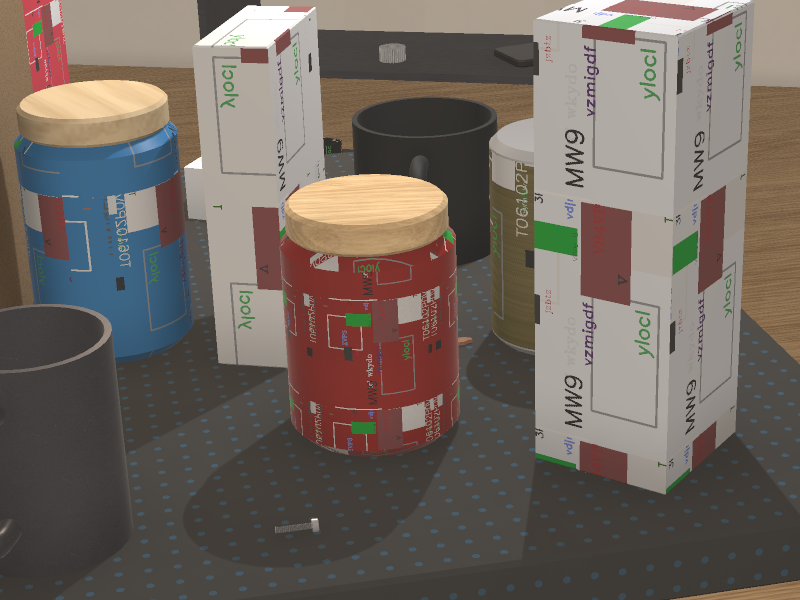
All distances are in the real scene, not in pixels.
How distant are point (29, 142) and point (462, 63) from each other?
43.29 inches

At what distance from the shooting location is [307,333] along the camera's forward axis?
0.764m

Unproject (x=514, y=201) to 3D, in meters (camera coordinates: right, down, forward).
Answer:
(0.057, -0.049, 0.850)

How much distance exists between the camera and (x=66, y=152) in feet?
2.764

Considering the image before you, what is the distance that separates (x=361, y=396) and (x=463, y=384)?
0.326ft

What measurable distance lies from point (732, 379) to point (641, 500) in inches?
3.15

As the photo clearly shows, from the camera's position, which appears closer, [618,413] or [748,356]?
[618,413]

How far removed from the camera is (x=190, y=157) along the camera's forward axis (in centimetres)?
367.7

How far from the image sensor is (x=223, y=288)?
86.5 cm

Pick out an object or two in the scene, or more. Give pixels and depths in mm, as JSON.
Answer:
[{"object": "box", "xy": [256, 165], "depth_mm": 835}]

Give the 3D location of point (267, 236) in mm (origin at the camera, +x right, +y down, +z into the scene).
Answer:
(-66, -32, 848)

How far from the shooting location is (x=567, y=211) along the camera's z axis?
719 mm

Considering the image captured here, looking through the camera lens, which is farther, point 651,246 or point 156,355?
point 156,355

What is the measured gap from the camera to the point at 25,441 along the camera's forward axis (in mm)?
670

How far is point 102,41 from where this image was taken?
14.502 feet

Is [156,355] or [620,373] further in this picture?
[156,355]

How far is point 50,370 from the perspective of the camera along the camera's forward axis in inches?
26.08

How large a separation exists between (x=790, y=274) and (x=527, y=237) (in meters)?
2.169
